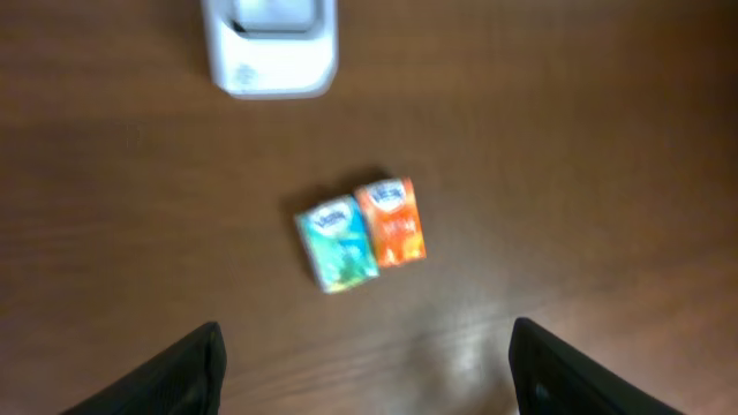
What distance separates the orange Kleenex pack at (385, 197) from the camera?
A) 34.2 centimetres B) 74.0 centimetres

A

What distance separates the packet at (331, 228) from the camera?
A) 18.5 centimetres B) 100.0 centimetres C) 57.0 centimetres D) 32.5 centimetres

D

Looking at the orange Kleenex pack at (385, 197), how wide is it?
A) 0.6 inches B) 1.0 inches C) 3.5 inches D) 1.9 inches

D

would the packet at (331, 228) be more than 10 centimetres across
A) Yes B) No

B

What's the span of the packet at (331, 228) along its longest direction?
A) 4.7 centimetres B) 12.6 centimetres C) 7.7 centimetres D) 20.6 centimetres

C

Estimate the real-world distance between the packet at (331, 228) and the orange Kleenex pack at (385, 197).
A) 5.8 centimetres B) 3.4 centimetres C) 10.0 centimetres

A

